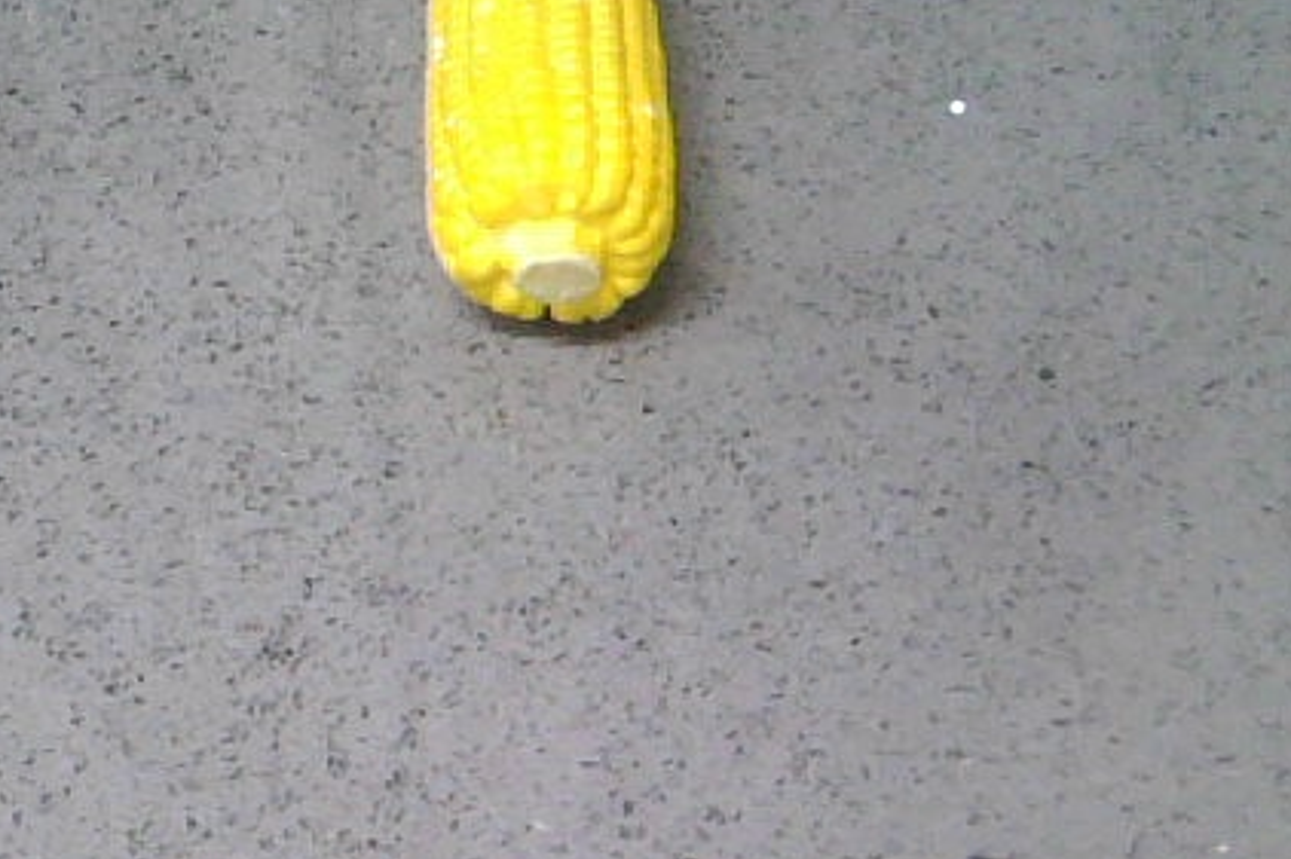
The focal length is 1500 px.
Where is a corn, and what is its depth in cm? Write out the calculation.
Position in the image: (549, 62)
Opposite edges: (426, 122), (671, 122)
Span in pixels = 671 − 426 = 245 px
Actual span ≈ 5.0 cm
Distance from the camera = focal length × actual span ÷ span in pixels = 1500 × 5.0 ÷ 245 = 30.6 cm
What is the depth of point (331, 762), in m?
0.272
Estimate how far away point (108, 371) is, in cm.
32.0
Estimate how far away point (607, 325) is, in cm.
32.4
